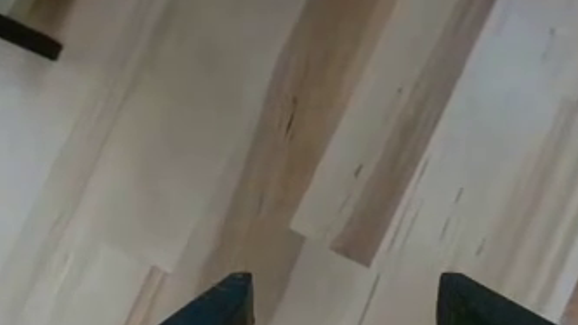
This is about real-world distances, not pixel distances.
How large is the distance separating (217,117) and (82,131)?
76mm

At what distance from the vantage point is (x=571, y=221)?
253mm

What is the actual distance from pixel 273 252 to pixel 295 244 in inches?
0.47

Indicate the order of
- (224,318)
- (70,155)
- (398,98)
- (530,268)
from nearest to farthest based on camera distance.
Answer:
(224,318), (530,268), (398,98), (70,155)

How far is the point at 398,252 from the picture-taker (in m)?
0.27

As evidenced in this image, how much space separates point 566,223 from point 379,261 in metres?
0.09

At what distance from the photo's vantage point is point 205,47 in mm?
302

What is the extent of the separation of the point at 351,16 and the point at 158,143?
0.390ft

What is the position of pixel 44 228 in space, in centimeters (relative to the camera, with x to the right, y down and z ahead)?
(-13.1, 3.5, 30.1)

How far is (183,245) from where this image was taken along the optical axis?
0.935ft

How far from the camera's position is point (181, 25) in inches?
12.08

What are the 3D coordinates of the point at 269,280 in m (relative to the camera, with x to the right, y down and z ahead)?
(-0.009, 0.058, 0.274)

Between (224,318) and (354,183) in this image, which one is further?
(354,183)

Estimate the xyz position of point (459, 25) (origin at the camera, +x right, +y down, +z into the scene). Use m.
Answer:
(0.084, -0.067, 0.280)

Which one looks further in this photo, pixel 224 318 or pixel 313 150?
pixel 313 150

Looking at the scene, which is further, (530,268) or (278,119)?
(278,119)

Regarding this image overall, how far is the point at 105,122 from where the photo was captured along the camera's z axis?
305mm

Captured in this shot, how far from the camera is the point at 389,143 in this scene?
275mm

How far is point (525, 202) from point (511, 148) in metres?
0.03

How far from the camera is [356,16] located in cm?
29.0

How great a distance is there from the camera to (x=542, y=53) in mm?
270

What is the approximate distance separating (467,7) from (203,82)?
13.8 centimetres

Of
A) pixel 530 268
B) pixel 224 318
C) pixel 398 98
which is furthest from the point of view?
pixel 398 98
